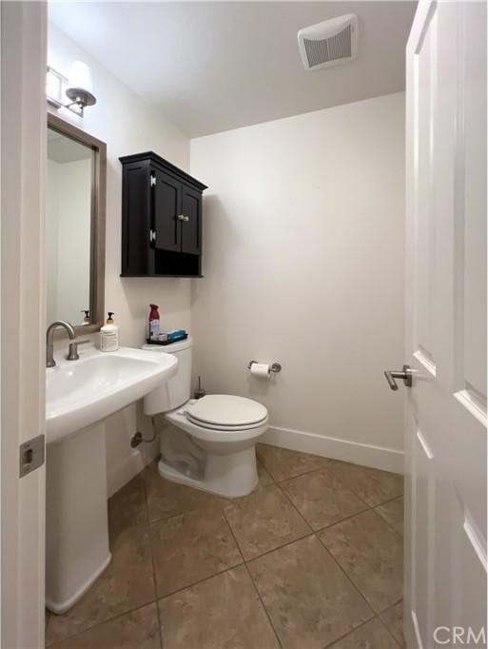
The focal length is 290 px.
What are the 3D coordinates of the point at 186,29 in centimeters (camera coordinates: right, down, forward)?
(-25, -127, 126)

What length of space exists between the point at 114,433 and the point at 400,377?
4.80 feet

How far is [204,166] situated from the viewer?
2.15m

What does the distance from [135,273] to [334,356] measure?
1316 mm

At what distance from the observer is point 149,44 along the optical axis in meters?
1.33

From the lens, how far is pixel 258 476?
175 centimetres

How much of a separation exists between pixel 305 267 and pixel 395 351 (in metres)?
0.76

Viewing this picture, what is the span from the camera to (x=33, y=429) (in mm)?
470

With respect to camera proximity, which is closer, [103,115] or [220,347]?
[103,115]

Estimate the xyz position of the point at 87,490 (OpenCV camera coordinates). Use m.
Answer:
(-0.59, 0.63, 1.10)

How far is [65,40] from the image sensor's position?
1.28 m

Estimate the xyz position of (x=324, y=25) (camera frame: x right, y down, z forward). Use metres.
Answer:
(0.34, -1.25, 1.22)

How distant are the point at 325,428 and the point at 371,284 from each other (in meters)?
0.99

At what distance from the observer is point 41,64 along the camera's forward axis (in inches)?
18.1

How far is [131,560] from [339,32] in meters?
2.40

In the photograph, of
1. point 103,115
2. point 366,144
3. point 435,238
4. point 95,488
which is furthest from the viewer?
point 366,144

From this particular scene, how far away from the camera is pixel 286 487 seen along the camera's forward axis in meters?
1.66

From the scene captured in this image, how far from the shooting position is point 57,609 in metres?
1.01

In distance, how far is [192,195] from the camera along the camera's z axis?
191cm

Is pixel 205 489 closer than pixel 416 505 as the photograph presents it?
No

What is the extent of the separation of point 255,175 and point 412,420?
1791 mm

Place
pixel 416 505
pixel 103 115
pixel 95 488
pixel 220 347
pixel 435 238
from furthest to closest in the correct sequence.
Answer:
pixel 220 347, pixel 103 115, pixel 95 488, pixel 416 505, pixel 435 238

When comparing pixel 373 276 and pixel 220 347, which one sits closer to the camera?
pixel 373 276
